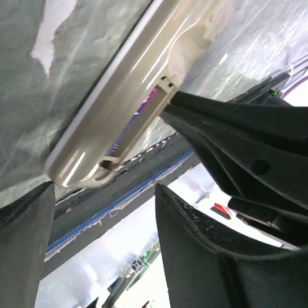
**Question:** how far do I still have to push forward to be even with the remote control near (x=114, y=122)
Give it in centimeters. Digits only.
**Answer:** 1.6

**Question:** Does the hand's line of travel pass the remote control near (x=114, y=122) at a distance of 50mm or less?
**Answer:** Yep.

